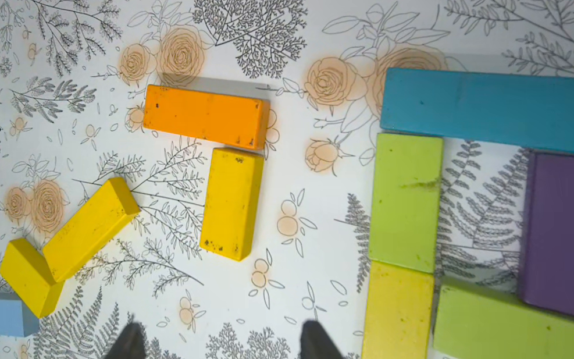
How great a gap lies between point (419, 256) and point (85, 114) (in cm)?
24.9

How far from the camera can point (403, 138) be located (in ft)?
0.673

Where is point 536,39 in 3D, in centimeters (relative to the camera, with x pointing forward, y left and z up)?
(19.8, -11.3, 6.2)

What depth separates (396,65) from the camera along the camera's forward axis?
217 mm

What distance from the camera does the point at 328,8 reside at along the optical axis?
8.85 inches

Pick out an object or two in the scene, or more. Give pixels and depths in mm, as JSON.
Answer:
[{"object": "teal block", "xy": [501, 119], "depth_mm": 193}]

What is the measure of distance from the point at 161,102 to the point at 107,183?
0.070m

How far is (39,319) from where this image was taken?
0.317 m

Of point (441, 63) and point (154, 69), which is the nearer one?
point (441, 63)

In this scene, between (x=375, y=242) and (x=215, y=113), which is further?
(x=215, y=113)

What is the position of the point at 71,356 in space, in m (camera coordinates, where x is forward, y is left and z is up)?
(0.306, 0.173, -0.131)

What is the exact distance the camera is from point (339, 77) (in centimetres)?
22.6

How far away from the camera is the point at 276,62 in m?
0.237

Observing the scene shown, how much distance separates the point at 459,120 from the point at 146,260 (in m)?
0.212

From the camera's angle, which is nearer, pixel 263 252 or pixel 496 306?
pixel 496 306

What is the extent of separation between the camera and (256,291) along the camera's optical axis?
0.828ft

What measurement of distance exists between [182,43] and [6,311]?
0.257 meters

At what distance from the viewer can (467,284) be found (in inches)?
8.39
